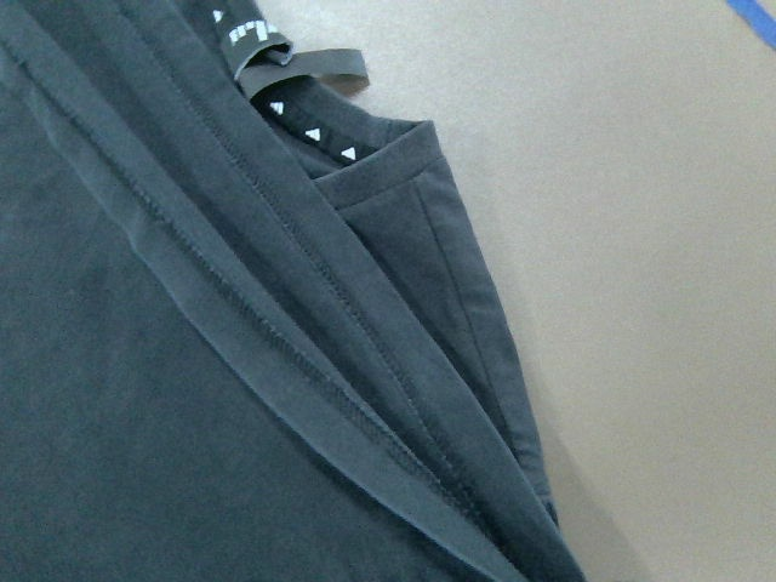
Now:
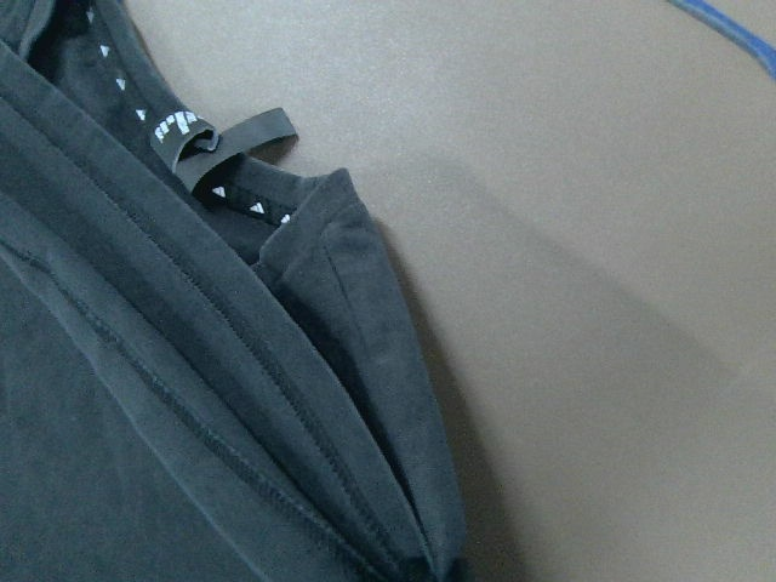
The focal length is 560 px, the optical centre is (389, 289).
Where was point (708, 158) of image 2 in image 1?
out of view
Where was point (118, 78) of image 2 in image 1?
out of view
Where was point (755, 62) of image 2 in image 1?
out of view
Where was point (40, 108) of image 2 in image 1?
out of view
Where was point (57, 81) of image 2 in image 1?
out of view
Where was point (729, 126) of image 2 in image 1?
out of view
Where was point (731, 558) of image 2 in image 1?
out of view
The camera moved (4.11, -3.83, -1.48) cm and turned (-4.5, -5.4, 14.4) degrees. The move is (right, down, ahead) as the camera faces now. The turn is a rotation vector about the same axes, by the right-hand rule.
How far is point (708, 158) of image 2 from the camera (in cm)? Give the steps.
Match in image 1: out of view, so can't triangulate
Estimated depth ≈ 21.2 cm
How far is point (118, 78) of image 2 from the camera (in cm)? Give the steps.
Match in image 1: out of view, so can't triangulate
Estimated depth ≈ 26.9 cm
